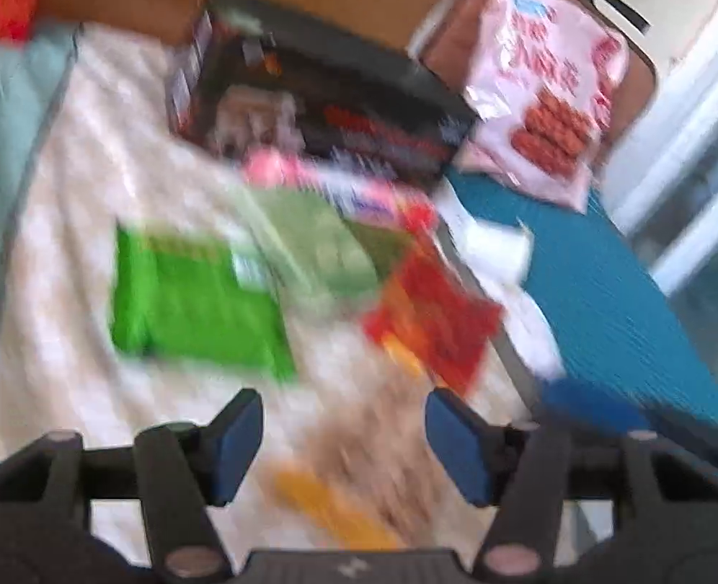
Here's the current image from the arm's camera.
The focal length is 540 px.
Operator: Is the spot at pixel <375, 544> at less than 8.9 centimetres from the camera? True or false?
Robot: false
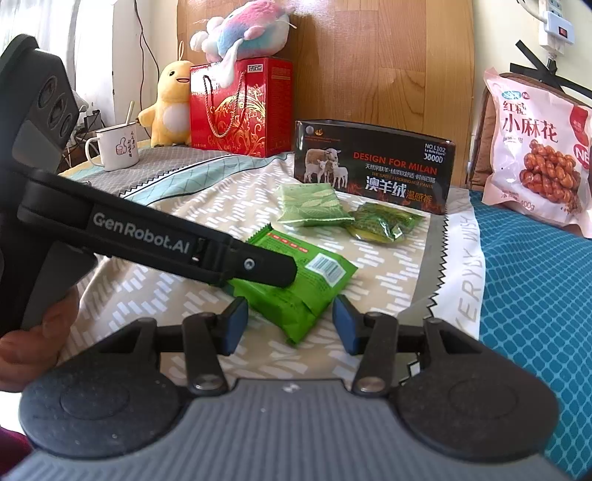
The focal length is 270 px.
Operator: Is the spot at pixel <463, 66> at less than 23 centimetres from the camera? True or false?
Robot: false
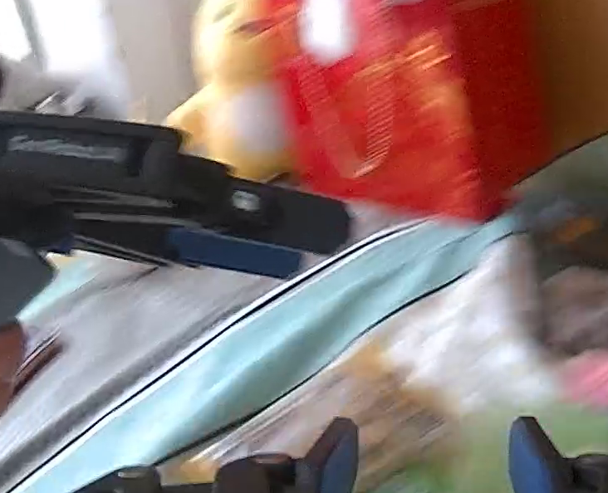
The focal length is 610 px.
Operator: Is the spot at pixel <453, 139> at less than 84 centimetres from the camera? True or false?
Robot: true
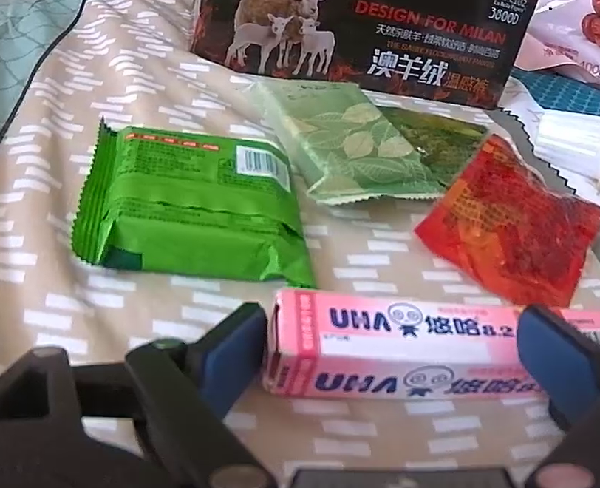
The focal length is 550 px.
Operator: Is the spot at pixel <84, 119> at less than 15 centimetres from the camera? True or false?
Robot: false
